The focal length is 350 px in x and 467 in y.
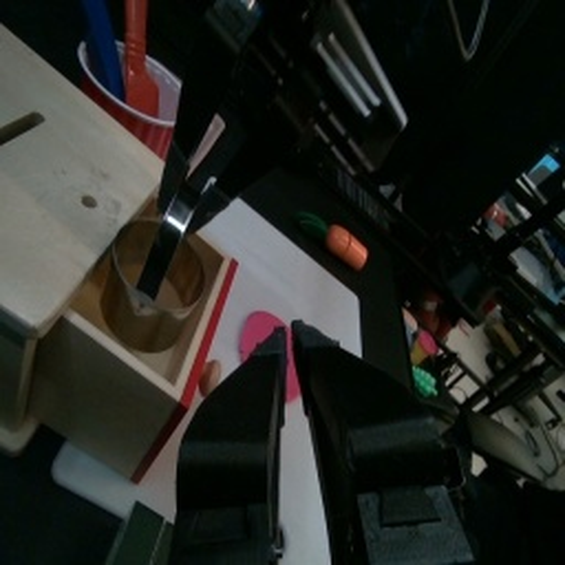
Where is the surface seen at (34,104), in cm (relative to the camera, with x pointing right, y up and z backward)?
(-14.7, 8.0, -20.2)

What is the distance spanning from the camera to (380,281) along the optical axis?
0.533 m

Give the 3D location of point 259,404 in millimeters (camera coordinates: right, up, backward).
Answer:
(-6, -23, -86)

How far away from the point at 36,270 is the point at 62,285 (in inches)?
0.46

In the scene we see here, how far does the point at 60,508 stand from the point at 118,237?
0.385ft

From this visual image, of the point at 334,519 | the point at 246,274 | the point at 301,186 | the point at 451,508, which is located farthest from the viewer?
the point at 301,186

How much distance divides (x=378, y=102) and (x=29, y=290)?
0.164 m

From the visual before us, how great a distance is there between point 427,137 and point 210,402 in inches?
30.18

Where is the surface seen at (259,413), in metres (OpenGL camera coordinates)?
(-0.005, -0.023, -0.082)

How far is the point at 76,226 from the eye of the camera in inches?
6.83

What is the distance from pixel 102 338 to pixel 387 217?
0.603 meters

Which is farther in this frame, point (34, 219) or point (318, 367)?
point (34, 219)

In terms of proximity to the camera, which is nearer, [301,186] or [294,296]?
[294,296]

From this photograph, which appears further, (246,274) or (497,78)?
(497,78)

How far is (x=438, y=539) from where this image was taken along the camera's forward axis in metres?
0.065

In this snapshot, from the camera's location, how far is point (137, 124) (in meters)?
0.261

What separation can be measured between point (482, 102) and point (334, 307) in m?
0.525

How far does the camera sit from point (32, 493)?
0.186m

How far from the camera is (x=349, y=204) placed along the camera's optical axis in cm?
59.7

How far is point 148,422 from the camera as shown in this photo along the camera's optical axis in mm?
177

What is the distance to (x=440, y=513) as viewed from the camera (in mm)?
68

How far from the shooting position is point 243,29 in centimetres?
15.3

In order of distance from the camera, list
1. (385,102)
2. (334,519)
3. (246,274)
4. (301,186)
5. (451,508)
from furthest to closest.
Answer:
(301,186) > (246,274) > (385,102) > (334,519) > (451,508)
